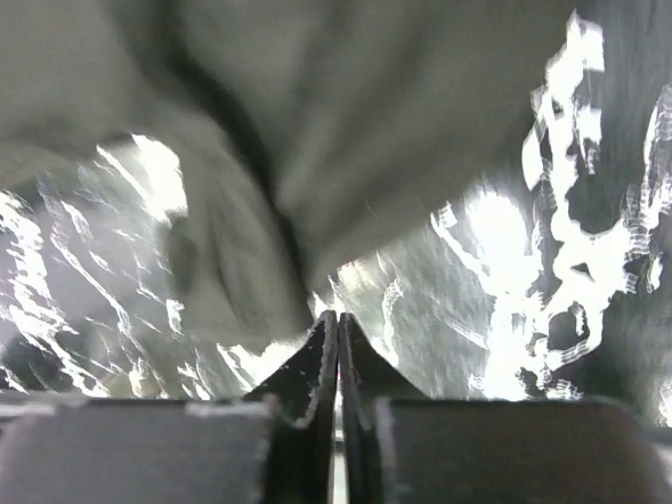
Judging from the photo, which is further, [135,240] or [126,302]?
[126,302]

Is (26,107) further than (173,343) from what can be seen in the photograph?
No

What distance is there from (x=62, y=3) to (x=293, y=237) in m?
0.147

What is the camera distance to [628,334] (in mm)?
198

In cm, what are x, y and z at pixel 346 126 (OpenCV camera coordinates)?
(0.4, -5.3, 19.0)

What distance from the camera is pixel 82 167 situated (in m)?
0.243

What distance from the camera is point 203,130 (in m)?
0.190

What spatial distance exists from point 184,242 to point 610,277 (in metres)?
0.202

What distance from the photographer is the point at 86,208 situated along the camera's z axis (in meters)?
0.256

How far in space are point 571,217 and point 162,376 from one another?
10.78 inches

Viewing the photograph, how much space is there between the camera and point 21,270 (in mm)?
301

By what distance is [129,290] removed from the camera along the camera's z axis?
10.98 inches

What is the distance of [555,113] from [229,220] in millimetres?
142

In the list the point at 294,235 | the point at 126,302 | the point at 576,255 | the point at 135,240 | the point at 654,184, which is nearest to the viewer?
the point at 654,184

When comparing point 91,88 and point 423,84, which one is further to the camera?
point 91,88

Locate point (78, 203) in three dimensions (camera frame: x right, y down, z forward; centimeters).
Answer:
(-14.7, -2.8, 25.7)

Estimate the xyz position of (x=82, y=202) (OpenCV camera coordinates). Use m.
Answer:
(-0.144, -0.028, 0.255)

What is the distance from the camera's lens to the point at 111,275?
27.7cm

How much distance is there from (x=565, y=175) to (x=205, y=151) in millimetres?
149

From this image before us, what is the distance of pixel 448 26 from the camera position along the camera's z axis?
164 mm

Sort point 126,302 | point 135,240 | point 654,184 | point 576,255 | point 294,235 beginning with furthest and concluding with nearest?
point 126,302, point 135,240, point 294,235, point 576,255, point 654,184

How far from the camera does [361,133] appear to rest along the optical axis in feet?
0.622

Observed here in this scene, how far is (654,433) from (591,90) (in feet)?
0.574
